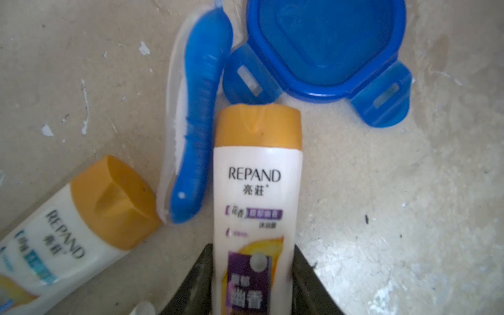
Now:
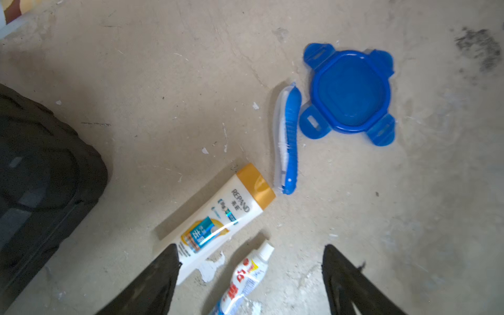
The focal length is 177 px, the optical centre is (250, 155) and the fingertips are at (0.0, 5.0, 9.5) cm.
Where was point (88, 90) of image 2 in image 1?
out of view
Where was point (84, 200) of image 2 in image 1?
out of view
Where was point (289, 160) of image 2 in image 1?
[188, 153]
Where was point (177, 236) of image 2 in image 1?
out of view
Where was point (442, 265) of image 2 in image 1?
out of view
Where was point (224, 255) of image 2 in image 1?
out of view
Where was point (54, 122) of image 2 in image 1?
out of view
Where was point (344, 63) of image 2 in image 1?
out of view
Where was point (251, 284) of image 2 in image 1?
out of view
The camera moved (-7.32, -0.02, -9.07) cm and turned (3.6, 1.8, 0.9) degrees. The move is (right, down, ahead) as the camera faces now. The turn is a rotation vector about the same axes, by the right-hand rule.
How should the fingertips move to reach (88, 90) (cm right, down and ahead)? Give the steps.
Same point in image 1: out of view, so can't triangulate
Depth ≈ 19.1 cm
Right of the camera ≈ -17.5 cm
Down from the camera ≈ -6.6 cm
Offset = (right, down, depth) − fingertips = (-17.5, -6.6, 19.1) − (0.0, 5.0, 9.5) = (-17.5, -11.6, 9.6) cm
If I closed now, would that point be between the fingertips? no
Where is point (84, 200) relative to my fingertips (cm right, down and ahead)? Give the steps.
Same point in image 1: out of view, so can't triangulate
Depth ≈ 15.2 cm
Right of the camera ≈ -14.3 cm
Down from the camera ≈ 3.6 cm
Offset = (right, down, depth) − fingertips = (-14.3, 3.6, 15.2) − (0.0, 5.0, 9.5) = (-14.3, -1.4, 5.7) cm
If I closed now, would that point be between the fingertips? no
